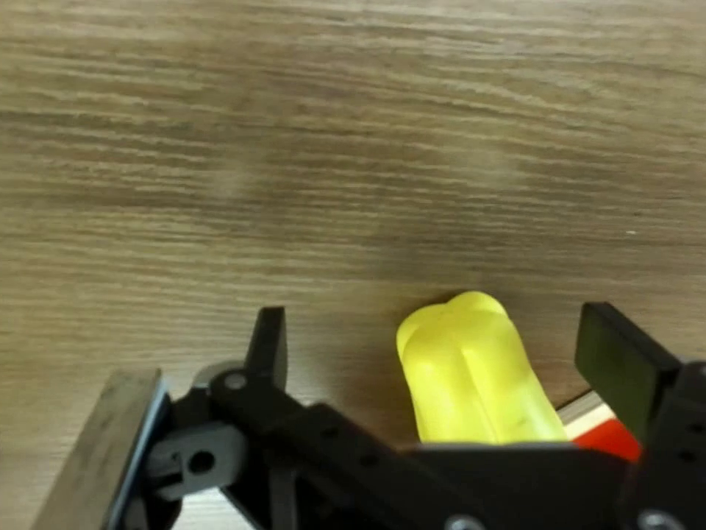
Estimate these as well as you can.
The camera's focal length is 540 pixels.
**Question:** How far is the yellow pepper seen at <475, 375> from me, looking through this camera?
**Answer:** About 0.170 meters

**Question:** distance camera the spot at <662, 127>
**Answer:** About 0.183 meters

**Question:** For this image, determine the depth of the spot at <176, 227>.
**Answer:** About 0.179 meters

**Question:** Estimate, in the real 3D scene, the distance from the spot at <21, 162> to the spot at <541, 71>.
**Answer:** About 0.165 meters

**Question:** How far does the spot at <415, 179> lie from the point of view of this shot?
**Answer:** About 0.181 meters

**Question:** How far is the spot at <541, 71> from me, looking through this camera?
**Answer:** About 0.172 meters

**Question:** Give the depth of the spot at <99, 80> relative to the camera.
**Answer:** About 0.160 meters

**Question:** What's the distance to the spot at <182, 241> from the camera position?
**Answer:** About 0.181 meters

